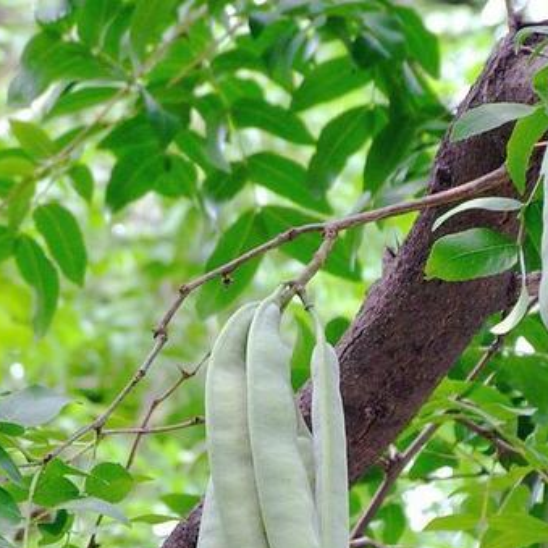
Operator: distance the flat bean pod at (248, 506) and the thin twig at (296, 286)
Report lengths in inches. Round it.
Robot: 5 in
